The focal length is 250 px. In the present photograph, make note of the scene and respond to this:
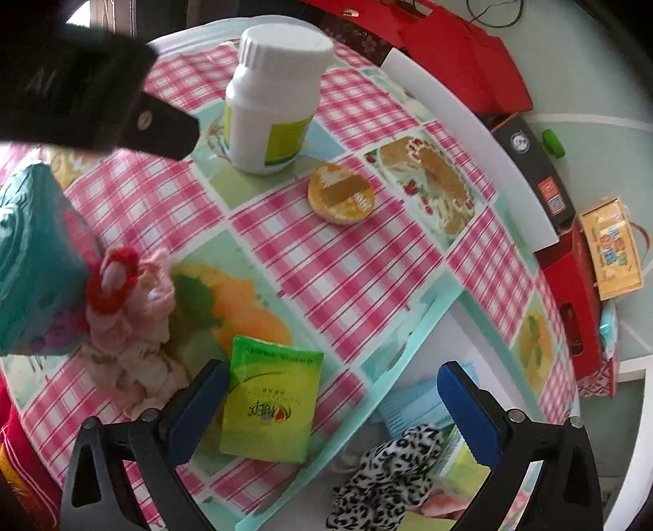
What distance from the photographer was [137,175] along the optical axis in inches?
5.15

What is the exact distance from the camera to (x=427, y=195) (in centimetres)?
21.1

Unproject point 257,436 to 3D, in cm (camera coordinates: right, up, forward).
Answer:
(-3.6, -7.2, 10.3)

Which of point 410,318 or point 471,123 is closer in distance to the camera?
point 410,318

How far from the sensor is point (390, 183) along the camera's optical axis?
0.20 meters

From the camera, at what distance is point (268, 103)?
102 millimetres

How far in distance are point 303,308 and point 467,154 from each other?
28.6 cm

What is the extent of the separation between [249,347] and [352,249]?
9.8 centimetres

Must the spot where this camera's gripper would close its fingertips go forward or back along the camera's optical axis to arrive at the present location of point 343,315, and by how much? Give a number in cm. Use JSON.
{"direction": "forward", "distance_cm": 2.9}

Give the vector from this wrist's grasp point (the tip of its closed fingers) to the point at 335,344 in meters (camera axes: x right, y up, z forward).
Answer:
(0.001, 0.001, 0.023)

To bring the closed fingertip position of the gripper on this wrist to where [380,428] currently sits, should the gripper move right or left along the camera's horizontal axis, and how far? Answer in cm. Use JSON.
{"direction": "right", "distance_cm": 3.1}

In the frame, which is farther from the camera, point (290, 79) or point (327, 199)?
point (327, 199)

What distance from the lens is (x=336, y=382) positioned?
146 mm

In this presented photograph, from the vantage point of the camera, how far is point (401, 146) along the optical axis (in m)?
0.22

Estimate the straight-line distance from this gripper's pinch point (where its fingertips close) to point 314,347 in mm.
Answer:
21

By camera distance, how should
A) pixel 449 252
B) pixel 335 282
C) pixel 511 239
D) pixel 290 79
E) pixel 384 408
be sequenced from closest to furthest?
pixel 290 79 → pixel 384 408 → pixel 335 282 → pixel 449 252 → pixel 511 239

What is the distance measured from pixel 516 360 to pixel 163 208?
0.35 meters

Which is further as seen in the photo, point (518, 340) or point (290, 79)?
point (518, 340)

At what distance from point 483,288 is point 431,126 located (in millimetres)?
202

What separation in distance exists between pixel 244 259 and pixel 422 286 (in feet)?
0.43

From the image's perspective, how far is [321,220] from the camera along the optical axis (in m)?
0.17

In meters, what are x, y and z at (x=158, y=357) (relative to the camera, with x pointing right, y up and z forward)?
(-0.088, -0.036, 0.102)

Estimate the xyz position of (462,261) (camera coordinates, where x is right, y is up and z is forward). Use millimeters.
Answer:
(120, 24, 206)

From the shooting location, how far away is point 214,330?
0.13 meters

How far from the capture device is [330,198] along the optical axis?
0.16 metres

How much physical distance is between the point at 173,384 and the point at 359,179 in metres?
0.18

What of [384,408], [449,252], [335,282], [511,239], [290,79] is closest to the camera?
[290,79]
